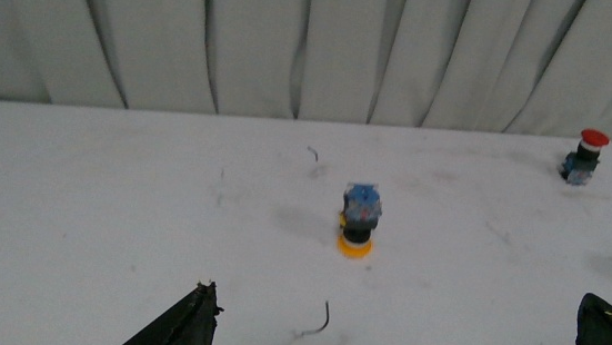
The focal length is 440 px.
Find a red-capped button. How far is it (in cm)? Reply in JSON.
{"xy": [591, 136], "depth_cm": 60.7}
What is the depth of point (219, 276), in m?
0.43
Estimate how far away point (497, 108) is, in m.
0.69
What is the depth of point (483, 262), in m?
0.50
